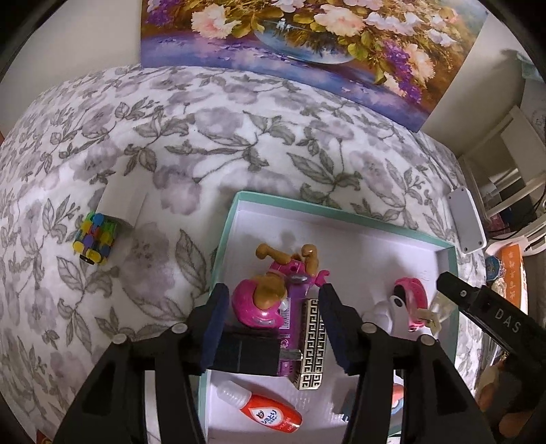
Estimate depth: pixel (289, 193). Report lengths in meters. Around 0.21m.
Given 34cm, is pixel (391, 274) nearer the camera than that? yes
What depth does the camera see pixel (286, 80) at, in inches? 11in.
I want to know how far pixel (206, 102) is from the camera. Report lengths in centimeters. I'd say 24cm.
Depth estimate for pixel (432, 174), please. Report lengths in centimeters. 29cm, roughly.
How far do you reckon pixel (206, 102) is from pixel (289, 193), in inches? About 7in apart.
